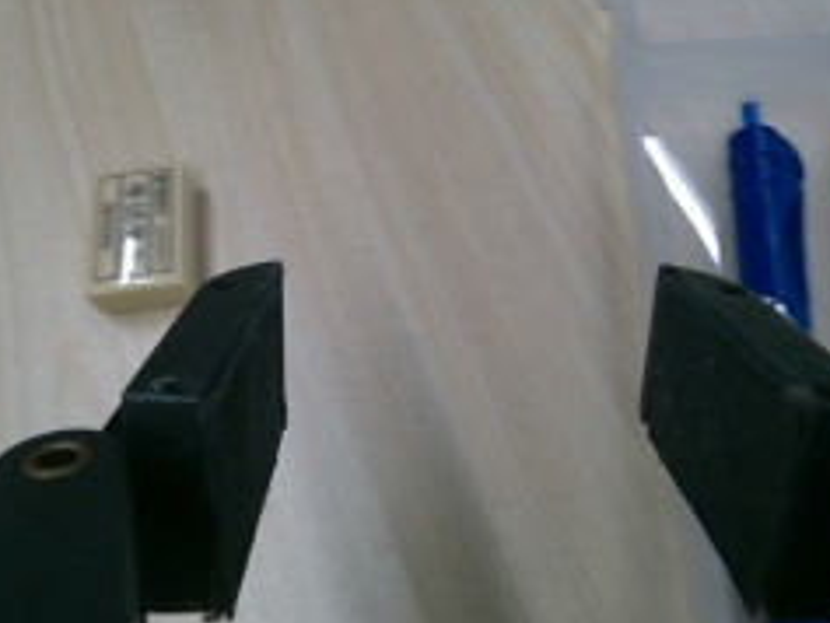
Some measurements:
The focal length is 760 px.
A grasp on the small eraser seen at (x=141, y=271) requires a jaw opening of about 1in.
The straight-line distance between the small eraser seen at (x=141, y=271) and the blue pen seen at (x=765, y=166) is 6in.
In this image, the depth of the blue pen seen at (x=765, y=166) is roughly 7in.
